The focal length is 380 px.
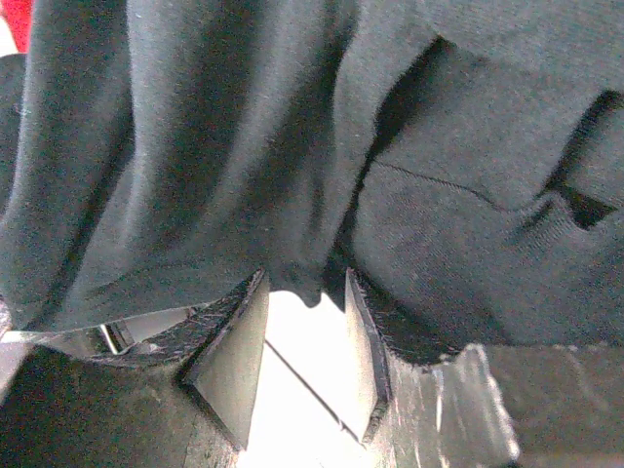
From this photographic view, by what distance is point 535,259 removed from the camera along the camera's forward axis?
0.084 m

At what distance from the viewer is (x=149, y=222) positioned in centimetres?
13.1

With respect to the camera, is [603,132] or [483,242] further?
[483,242]

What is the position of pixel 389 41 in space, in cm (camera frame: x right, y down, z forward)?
(1.5, -4.0, 8.1)

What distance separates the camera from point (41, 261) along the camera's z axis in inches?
5.36

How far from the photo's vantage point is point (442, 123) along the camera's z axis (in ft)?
0.315

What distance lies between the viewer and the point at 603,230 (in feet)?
0.233

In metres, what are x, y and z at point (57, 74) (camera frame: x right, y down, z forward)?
(-0.081, -0.049, 0.117)

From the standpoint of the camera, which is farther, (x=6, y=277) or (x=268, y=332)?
(x=268, y=332)

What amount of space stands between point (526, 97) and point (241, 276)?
0.119 m

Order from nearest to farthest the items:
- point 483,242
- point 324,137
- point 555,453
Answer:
point 555,453 → point 483,242 → point 324,137

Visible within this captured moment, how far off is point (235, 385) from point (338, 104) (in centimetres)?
7.9

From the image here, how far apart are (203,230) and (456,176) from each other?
0.301ft

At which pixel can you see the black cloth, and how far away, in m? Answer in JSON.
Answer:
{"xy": [244, 127], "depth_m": 0.117}

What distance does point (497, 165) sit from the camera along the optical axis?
88 millimetres

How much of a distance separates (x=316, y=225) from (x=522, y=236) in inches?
2.90

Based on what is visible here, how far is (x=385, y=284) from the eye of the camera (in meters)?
0.127

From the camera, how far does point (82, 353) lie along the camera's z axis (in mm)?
284
